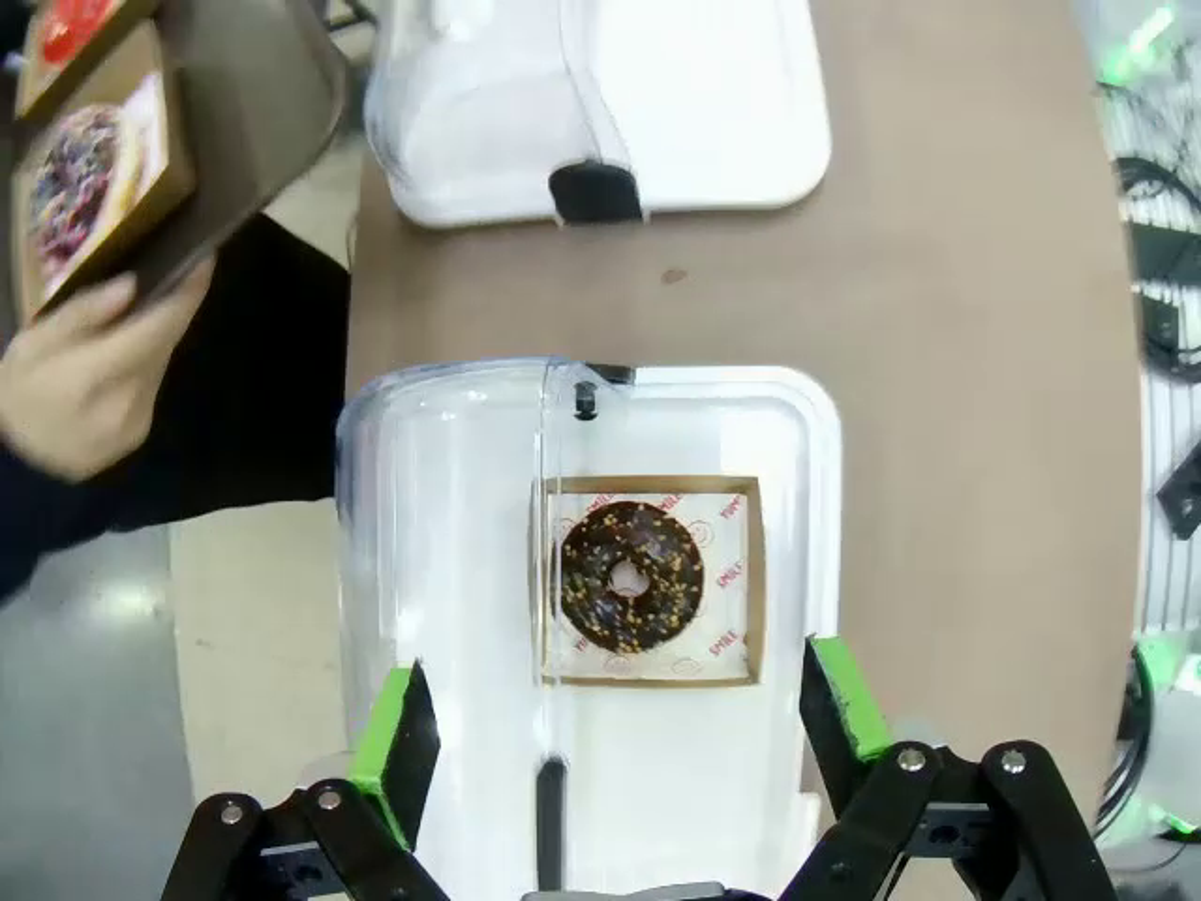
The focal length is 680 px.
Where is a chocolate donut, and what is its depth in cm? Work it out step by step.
Position in the image: (627, 530)
Endpoints: (632, 502), (632, 652)
Apparent span = 652 − 502 = 150 px
Actual span ≈ 9.3 cm
Depth = focal length × actual span / apparent span = 680 × 9.3 / 150 = 42.2 cm
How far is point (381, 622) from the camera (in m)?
0.438
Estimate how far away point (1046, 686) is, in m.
0.397
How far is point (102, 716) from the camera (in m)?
1.589
